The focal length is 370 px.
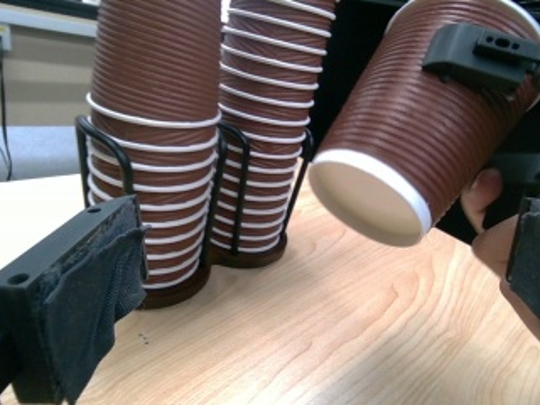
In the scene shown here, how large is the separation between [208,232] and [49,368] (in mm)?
246

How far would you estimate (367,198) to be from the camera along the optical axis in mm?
160

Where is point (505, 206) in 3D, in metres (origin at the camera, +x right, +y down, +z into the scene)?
(0.128, 0.002, 0.192)

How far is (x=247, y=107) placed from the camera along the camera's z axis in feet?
0.980

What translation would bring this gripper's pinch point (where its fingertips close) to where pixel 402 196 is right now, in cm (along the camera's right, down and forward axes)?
(3.9, -1.0, 3.5)

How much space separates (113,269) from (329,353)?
0.236 metres

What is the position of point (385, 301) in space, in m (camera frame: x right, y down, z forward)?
(0.112, 0.096, 0.350)

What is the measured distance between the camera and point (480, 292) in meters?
0.395

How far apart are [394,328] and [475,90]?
23.0 centimetres

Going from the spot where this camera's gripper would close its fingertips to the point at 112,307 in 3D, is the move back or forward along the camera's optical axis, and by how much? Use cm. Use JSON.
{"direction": "back", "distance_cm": 3.3}

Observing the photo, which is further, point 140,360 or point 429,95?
point 140,360

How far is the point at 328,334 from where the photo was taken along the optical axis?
0.294 metres

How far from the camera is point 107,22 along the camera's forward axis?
0.213m

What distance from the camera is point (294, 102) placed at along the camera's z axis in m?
0.301

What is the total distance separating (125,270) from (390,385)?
0.798 feet

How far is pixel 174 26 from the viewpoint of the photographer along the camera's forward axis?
0.689ft

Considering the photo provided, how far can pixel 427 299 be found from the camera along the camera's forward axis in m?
0.365

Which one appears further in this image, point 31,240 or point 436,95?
point 31,240

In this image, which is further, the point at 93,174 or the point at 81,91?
the point at 81,91

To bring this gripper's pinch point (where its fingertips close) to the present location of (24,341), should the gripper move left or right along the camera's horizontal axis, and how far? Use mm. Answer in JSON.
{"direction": "left", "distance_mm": 55}

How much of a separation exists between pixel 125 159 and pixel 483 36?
194mm

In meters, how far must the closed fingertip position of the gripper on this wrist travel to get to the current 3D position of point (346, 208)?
0.067

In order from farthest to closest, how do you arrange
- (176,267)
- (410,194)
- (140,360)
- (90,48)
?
(90,48) → (176,267) → (140,360) → (410,194)

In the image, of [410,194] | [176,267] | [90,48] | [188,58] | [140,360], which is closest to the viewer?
[410,194]

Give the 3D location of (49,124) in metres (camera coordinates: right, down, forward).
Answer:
(-0.837, -0.299, 1.432)

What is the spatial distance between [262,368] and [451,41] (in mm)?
226

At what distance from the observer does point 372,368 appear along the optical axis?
0.272 m
